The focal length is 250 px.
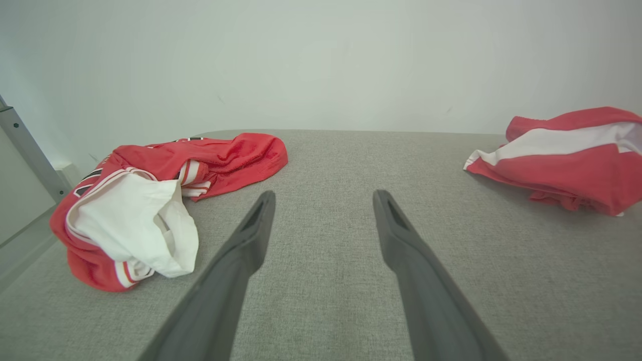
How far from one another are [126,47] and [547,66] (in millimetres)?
1025

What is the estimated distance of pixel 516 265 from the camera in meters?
0.21

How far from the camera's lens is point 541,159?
9.79 inches

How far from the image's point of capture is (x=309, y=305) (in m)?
0.19

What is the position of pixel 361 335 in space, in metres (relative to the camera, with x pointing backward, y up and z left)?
(-0.177, -0.107, -0.029)

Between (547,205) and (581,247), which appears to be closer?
(581,247)

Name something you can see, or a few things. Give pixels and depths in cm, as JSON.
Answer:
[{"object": "garment", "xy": [567, 155], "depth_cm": 24.0}]

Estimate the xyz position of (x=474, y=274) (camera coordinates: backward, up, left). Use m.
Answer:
(-0.207, -0.072, -0.132)

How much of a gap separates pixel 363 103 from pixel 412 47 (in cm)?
16.1

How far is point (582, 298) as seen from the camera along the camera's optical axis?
0.19 m

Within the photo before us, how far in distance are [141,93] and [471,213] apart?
804 millimetres

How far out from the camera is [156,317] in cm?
18.8

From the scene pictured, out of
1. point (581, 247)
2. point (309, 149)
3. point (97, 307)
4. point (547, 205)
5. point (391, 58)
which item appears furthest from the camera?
point (391, 58)

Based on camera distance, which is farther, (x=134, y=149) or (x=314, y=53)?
(x=314, y=53)

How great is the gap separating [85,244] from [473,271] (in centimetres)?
35.0

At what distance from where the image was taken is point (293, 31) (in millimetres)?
541

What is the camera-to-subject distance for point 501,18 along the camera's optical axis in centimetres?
50.3

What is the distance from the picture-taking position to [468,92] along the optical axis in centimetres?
58.7
